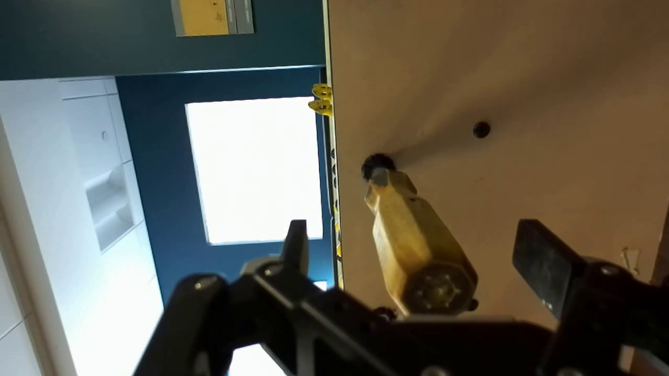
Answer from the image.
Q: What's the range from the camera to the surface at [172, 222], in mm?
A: 3824
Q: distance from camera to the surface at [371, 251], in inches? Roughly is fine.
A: 13
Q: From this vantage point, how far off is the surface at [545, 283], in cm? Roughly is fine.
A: 14
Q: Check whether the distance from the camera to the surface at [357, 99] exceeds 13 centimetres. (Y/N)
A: Y
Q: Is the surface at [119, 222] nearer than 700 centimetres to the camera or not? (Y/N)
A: Y
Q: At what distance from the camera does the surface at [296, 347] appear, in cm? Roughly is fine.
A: 10
